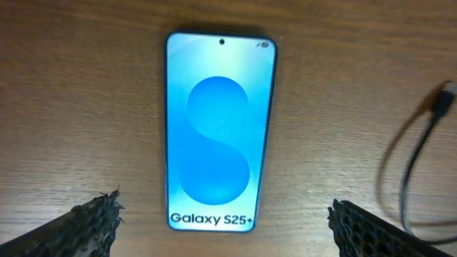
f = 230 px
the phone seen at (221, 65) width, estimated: 7.5 cm
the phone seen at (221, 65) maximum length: 15.6 cm
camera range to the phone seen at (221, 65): 15.8 cm
